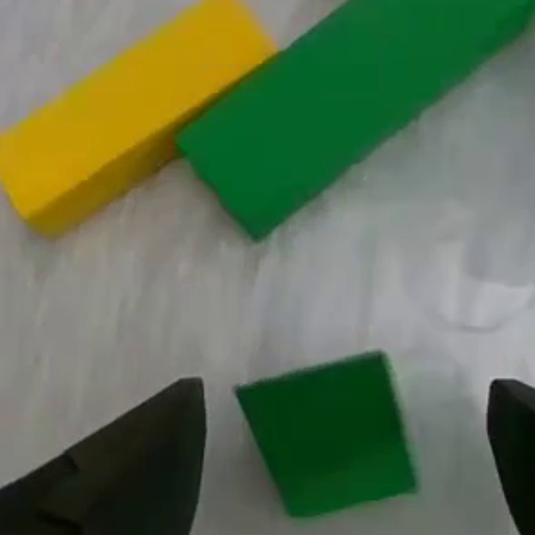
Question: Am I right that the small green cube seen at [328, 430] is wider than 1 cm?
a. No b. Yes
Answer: b

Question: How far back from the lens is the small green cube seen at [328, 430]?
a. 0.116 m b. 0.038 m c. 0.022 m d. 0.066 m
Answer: a

